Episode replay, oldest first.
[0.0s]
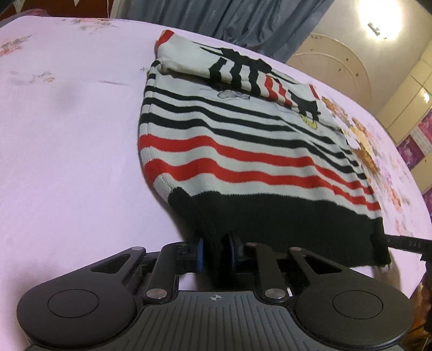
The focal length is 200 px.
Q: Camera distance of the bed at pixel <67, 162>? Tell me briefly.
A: Roughly 14.1cm from the viewpoint.
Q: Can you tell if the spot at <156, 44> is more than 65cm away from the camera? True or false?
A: false
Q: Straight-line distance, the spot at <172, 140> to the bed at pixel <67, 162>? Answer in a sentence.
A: That's roughly 10.5cm.
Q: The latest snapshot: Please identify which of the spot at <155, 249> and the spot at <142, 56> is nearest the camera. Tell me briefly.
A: the spot at <155, 249>
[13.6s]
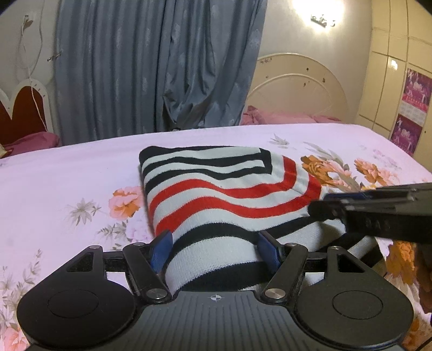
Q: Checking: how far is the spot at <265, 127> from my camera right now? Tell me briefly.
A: Estimated at 51.2cm.
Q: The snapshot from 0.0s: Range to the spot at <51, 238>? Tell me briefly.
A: Somewhere near 10.4cm.
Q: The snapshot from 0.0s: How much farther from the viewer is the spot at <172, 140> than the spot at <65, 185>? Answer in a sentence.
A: The gap is 6.7cm.
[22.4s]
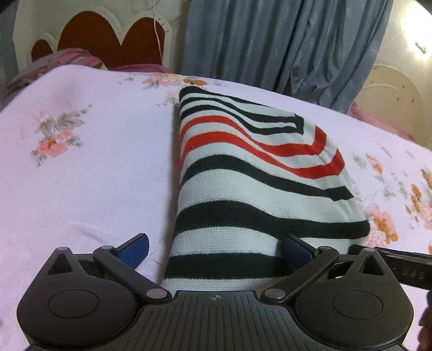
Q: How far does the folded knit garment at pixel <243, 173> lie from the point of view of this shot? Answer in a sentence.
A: It's roughly 15.7cm from the lens.
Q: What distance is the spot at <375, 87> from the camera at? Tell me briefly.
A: Roughly 122.4cm from the viewpoint.
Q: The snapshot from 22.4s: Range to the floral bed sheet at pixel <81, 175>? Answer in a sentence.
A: It's roughly 16.3cm from the lens.
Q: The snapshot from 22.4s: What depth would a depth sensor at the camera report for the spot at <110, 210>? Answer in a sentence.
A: It's 14.8cm away.
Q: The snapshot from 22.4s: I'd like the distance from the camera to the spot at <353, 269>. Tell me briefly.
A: Depth: 6.7cm.
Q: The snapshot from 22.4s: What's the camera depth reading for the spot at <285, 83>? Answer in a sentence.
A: It's roughly 128.0cm from the lens.
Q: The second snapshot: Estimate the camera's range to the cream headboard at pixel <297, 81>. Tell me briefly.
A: 152.4cm from the camera.
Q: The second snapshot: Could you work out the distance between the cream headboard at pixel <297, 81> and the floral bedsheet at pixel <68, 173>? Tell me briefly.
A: Approximately 182.5cm.
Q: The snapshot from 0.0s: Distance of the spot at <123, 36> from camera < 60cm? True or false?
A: true
